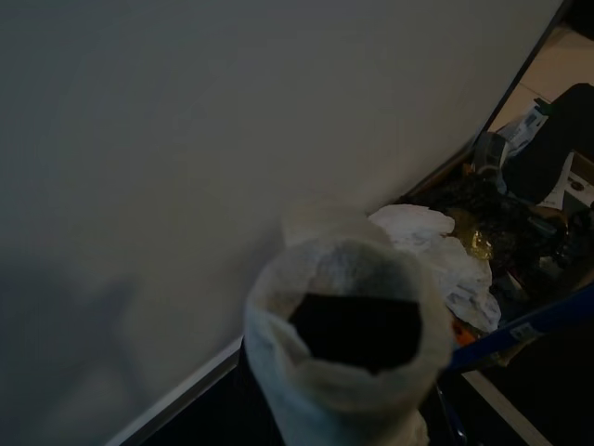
Q1. What's the camera depth reading for the spot at pixel (442, 31) in cm?
A1. 34.2

Q2. What is the distance between the camera and the spot at pixel (92, 137) in cm?
A2. 18.4

Q3. Checking: how far is the spot at pixel (458, 175) from my camera right now in cm?
A3. 71.6

Q4. Of the spot at pixel (321, 190) and the spot at pixel (40, 54), is the latter farther from the camera? Reply YES or NO.
A4. NO

Q5. Does the spot at pixel (255, 55) fall at a range of less than 40 centimeters from the camera? Reply YES or NO.
A5. YES

Q6. How far from the camera would you say the spot at pixel (453, 23) is in cm?
A6. 34.7

Q7. Q: distance between the spot at pixel (255, 55) and the spot at pixel (40, 54) in cm?
A7. 10.7

Q8. Measure the spot at pixel (453, 23) to the spot at pixel (321, 190), straight line. Measure in cm.
A8. 19.9

